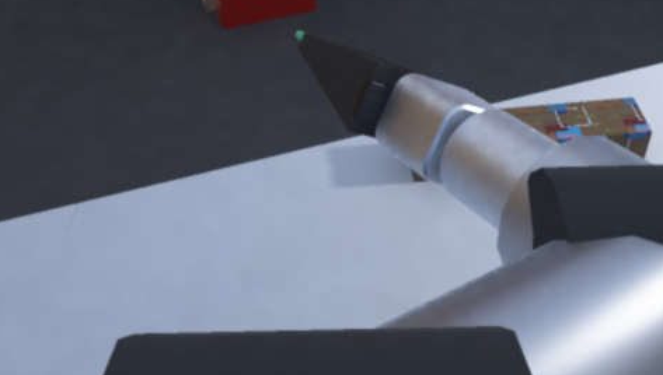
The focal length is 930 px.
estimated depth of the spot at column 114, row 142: 178 cm
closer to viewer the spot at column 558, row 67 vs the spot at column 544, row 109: the spot at column 544, row 109
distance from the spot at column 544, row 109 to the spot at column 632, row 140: 8 cm
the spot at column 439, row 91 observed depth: 50 cm
